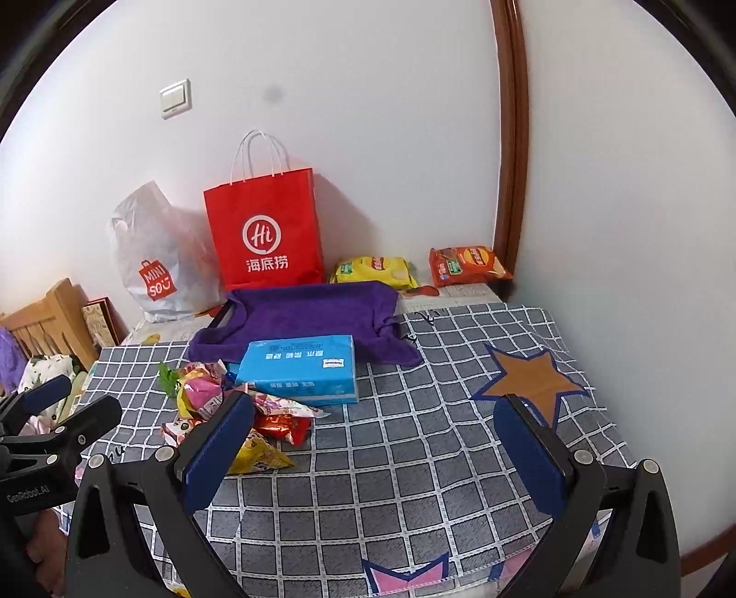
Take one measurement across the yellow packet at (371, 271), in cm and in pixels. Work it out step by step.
Physical size ~ 16.9 cm
Edge pixels: (334, 271), (411, 273)
Apparent size = sqrt((411 - 334)**2 + (273 - 271)**2) = 77 px
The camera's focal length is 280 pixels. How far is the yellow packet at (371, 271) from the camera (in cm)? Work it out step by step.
Distance from the camera = focal length * physical size / apparent size = 280 * 16.9 / 77 = 61.5 cm
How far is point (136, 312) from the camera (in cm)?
69.4
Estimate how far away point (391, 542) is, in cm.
20.4
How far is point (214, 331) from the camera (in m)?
0.47
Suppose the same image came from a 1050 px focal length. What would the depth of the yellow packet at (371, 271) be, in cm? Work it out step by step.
Distance from the camera = focal length * physical size / apparent size = 1050 * 16.9 / 77 = 230.5 cm
